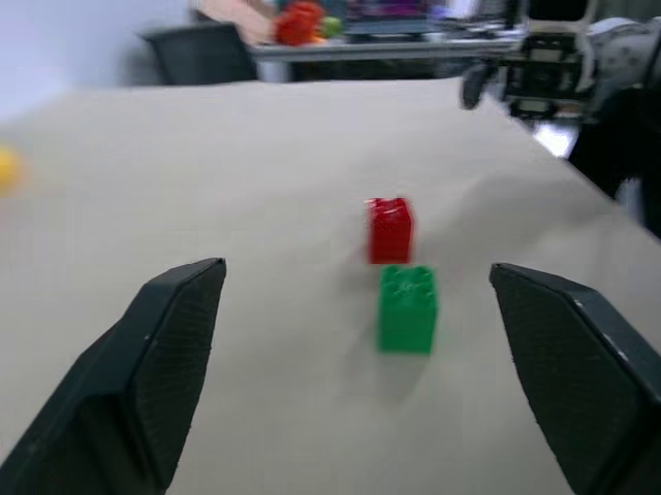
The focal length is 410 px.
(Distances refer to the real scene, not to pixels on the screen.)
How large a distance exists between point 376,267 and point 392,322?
0.08 meters

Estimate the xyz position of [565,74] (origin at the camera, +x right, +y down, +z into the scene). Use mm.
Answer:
(189, -141, 324)

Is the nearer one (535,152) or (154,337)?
(154,337)

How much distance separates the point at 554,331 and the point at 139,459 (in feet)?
0.24

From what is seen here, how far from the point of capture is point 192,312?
7.7 cm

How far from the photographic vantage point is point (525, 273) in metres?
0.09

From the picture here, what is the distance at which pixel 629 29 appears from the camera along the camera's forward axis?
371mm

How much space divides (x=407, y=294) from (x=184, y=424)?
16.1 cm

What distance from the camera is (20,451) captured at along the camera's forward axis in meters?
0.05

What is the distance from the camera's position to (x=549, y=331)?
0.08 m

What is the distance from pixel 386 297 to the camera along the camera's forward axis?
0.22 m

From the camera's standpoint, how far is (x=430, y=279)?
8.91 inches

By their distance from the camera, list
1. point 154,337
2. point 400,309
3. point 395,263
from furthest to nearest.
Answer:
point 395,263
point 400,309
point 154,337

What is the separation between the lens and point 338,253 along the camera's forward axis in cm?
31.5

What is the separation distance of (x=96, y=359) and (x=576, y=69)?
38.4 cm

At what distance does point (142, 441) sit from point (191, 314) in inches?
0.92

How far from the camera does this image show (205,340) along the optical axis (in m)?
0.08

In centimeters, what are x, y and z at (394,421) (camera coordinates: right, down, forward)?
(3.0, 8.3, 19.4)

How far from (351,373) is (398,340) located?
0.104 feet

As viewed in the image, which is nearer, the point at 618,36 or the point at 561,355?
the point at 561,355

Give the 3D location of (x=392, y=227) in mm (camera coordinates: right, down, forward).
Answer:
(44, -15, 289)

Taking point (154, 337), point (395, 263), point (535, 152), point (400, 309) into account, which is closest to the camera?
point (154, 337)
